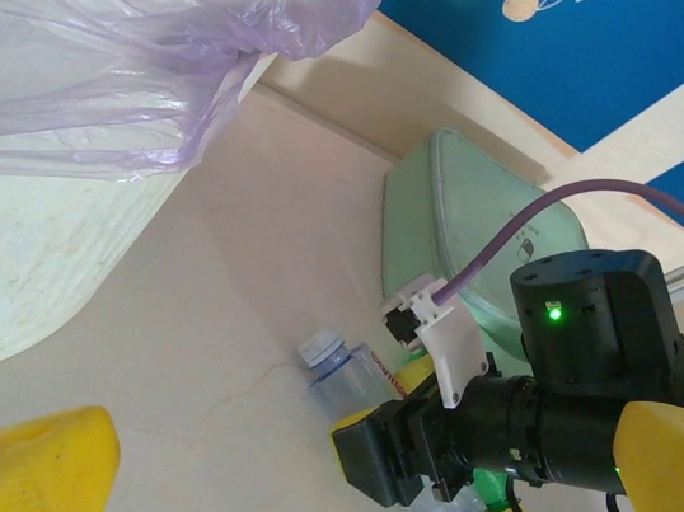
Would you say the point at column 169, row 333 lies more than 21 in from where the camera is? Return a boolean.
Answer: false
What's the distance from my viewpoint to the point at column 567, row 18? Use inches. Just the number.
Answer: 19.6
Distance from camera to the point at column 95, row 393 minus distance to the point at column 10, row 493: what is it? Use inches. Just the number.
Answer: 9.3
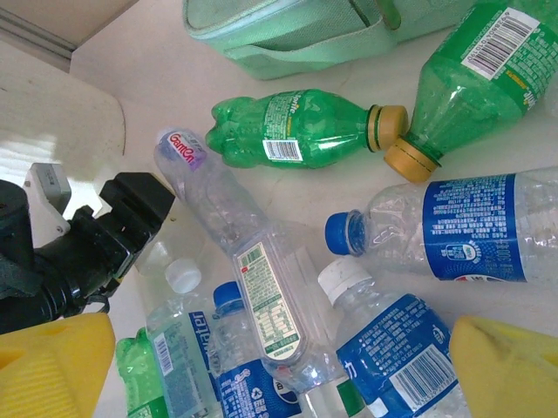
Would you say the point at column 263, row 306 lies more than 16 in from where the camera is? Return a boolean.
Answer: false
What's the distance from my viewpoint to the point at column 222, row 347? Use inches. Just the number.
Answer: 10.0
Distance from camera to the point at column 296, row 323 minus distance to the point at column 520, row 380: what is it? Use inches. Just the number.
Answer: 5.7
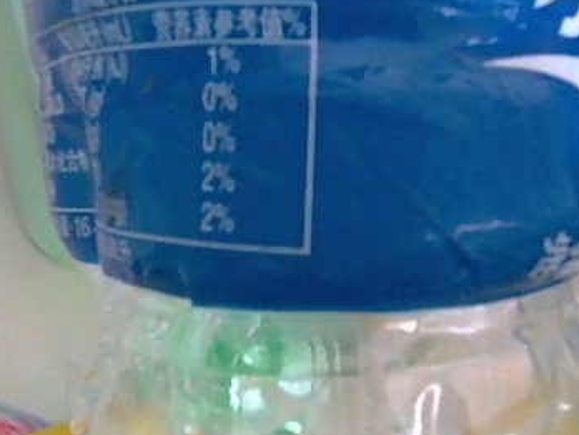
Would you say the point at column 15, row 74 lies more than 8 in from where the camera is? Return a boolean.
Answer: true
What's the distance from my viewpoint to the point at column 15, row 75? Use inches. Just the number.
Answer: 12.9
